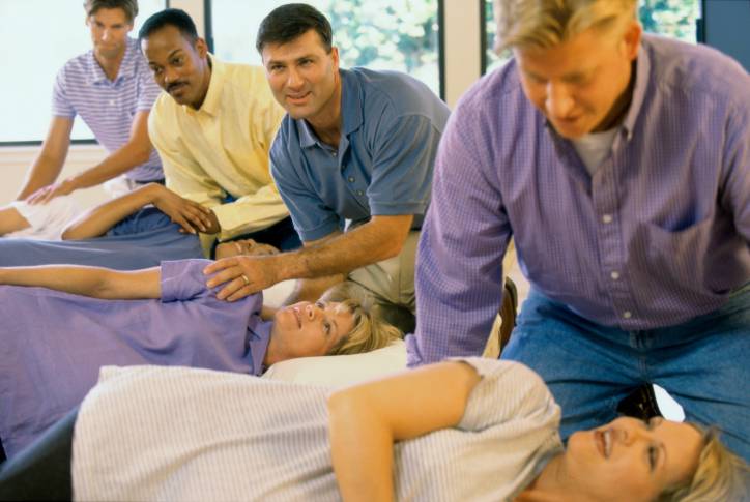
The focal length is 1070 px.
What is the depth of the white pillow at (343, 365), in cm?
249.2
